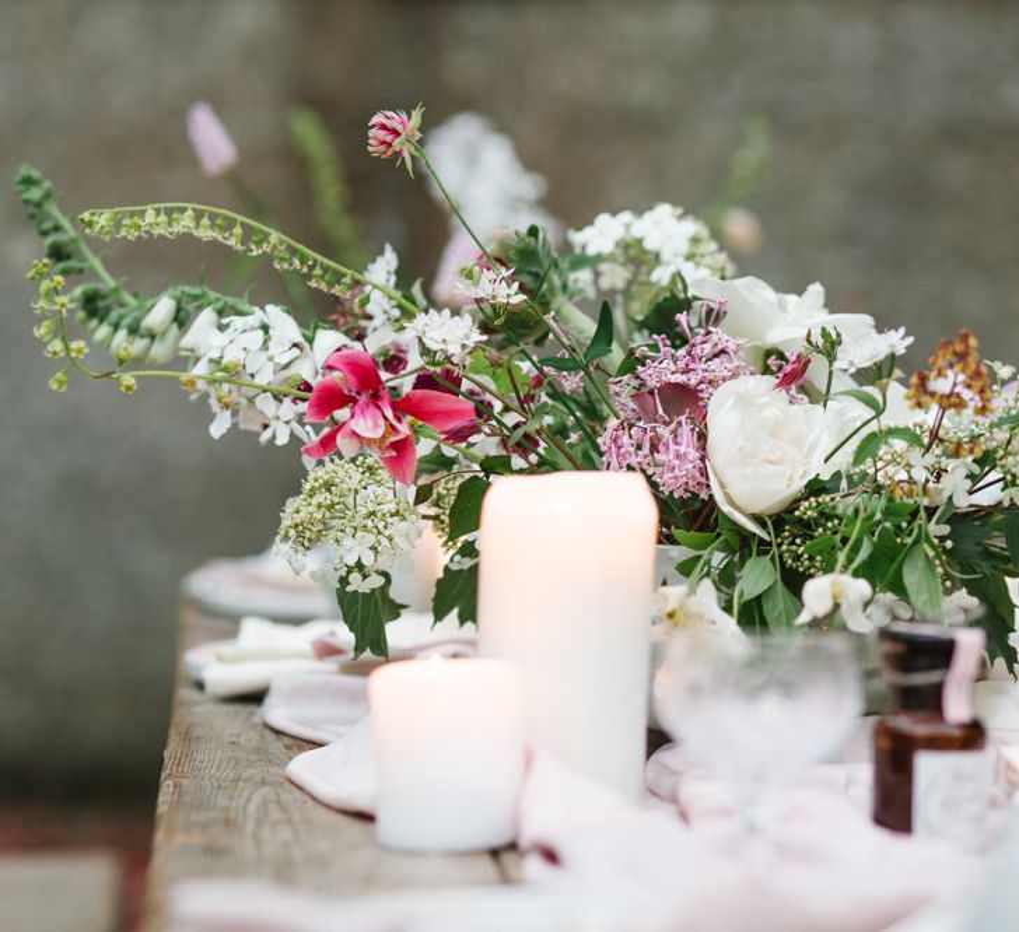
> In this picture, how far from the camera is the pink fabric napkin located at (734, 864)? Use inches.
The camera is 32.9 in from the pink fabric napkin located at (734, 864).
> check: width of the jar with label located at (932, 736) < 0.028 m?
Nope.
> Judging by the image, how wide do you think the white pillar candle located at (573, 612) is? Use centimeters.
7.7 cm
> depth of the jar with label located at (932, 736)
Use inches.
34.8 in or so.
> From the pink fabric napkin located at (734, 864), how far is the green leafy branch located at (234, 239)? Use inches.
Estimated: 16.1 in.
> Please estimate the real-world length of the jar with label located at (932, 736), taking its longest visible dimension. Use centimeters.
close to 9.0 cm
